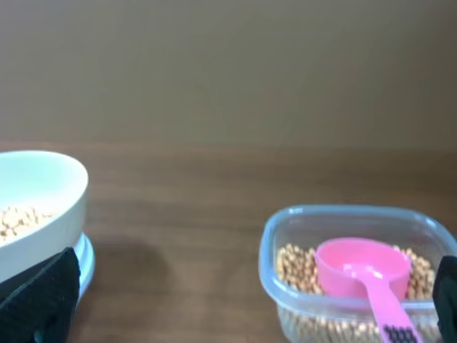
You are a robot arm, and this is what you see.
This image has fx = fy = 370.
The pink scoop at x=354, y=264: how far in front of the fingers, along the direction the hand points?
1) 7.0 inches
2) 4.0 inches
1

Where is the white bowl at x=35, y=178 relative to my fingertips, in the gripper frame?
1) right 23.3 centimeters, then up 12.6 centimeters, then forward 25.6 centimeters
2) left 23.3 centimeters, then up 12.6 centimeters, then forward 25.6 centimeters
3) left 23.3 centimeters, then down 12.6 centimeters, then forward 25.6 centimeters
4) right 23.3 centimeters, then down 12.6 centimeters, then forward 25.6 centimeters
3

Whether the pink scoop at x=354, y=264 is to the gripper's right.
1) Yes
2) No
1

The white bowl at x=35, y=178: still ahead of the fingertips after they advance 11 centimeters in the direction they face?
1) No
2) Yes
2

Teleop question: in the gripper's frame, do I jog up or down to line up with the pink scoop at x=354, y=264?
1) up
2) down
2

